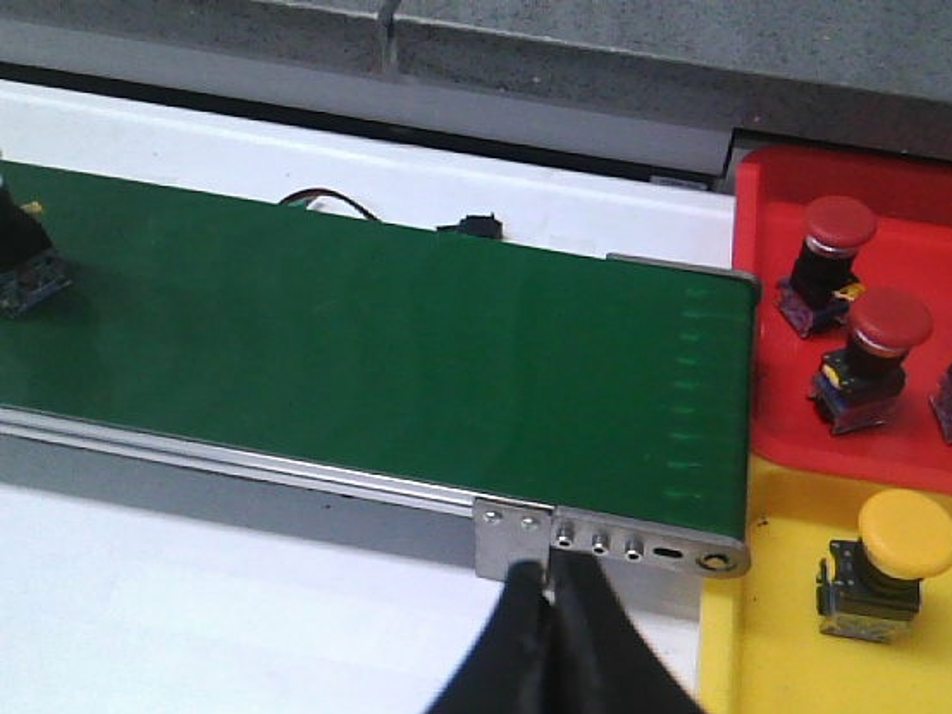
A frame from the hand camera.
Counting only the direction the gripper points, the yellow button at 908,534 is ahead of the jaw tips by 195 millimeters.
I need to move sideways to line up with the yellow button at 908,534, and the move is 137 millimeters right.
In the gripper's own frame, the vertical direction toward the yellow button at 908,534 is down.
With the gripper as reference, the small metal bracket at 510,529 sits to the left.
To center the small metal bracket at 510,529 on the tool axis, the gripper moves 19 millimeters left and 108 millimeters down.
